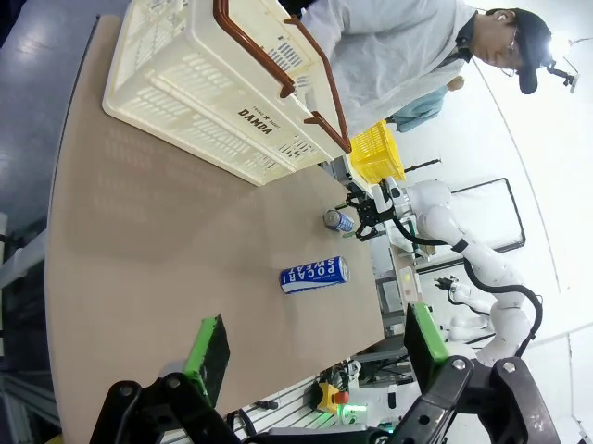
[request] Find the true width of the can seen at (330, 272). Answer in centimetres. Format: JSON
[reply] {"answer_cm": 4.8}
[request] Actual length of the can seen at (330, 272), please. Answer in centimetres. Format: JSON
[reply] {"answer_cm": 13.7}
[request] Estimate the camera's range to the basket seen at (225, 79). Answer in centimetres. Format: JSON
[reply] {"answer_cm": 36.6}
